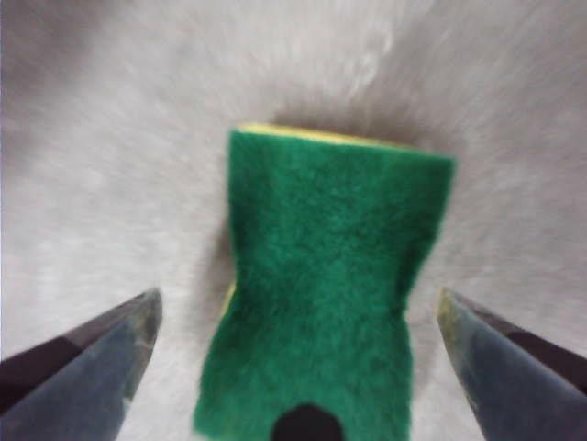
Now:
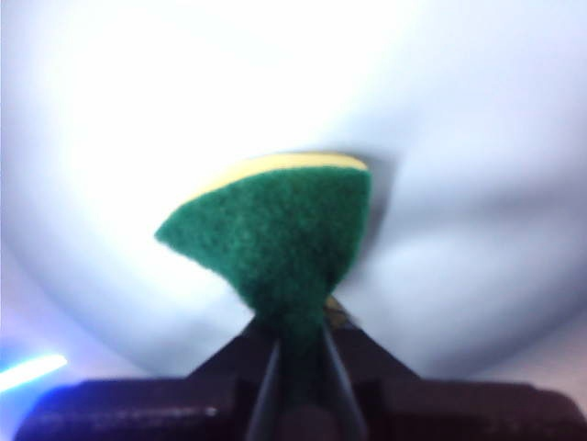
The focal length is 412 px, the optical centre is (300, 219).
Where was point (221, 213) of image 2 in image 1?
moved
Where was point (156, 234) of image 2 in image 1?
moved
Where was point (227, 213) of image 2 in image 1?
moved
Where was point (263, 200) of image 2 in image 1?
moved
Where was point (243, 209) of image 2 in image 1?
moved
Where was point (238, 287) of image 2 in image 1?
moved
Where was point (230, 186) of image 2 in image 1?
moved
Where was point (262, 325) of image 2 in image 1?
moved
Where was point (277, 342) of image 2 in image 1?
moved
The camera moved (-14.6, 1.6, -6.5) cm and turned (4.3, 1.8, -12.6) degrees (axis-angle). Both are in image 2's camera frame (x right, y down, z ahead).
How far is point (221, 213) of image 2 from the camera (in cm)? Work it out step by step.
Same point in image 1: it moved, so can't triangulate
Depth: about 11.6 cm
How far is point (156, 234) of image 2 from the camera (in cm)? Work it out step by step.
Same point in image 1: it moved, so can't triangulate
Depth: about 13.1 cm
